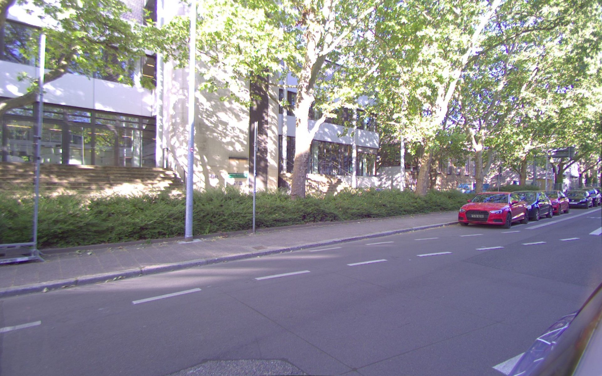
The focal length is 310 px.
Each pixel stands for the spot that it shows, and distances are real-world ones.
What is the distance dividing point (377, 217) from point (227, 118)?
9857mm

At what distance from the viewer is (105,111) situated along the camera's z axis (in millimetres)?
18222

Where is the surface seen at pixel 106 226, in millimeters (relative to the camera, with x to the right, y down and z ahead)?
(-4408, 942, 7208)

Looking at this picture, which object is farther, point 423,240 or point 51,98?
point 51,98

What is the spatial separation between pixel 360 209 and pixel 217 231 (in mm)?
6267

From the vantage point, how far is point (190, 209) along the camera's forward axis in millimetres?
8887

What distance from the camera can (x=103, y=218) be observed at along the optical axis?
7.77m

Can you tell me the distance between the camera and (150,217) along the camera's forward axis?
7853mm

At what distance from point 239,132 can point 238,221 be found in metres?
9.97

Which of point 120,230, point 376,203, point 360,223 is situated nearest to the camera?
point 120,230

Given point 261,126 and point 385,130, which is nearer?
point 261,126

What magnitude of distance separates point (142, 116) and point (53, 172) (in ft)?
24.9

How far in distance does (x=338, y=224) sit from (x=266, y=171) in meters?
8.99

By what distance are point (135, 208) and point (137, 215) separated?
64 cm

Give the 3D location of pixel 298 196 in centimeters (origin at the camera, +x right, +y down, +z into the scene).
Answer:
(3, 43, 1144)

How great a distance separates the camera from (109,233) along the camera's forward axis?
7.19m

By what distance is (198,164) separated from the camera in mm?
16662

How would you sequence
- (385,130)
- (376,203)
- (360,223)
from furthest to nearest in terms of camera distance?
1. (385,130)
2. (376,203)
3. (360,223)

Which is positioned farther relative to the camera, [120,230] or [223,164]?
[223,164]

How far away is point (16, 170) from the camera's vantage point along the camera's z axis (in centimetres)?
1209

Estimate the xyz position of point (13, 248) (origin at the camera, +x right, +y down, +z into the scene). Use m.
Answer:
(-5.05, 1.10, 5.55)

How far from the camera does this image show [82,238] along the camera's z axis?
6804 millimetres

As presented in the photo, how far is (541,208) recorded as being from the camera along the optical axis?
50.0ft
